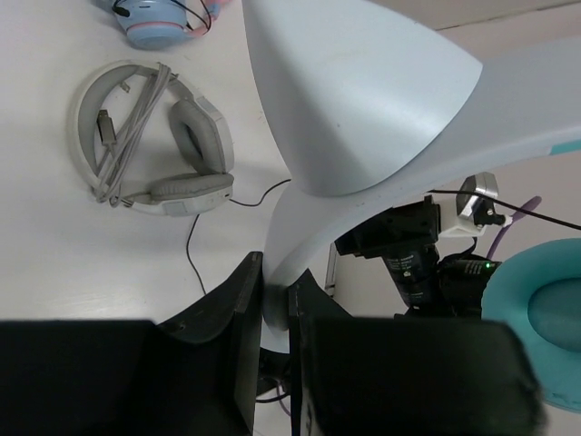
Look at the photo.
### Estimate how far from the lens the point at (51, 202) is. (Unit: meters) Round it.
0.42 meters

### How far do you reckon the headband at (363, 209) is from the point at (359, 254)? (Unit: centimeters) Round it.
31 centimeters

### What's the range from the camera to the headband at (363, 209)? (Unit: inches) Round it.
4 inches

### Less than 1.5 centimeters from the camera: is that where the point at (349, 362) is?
no

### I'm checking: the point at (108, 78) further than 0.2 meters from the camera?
yes

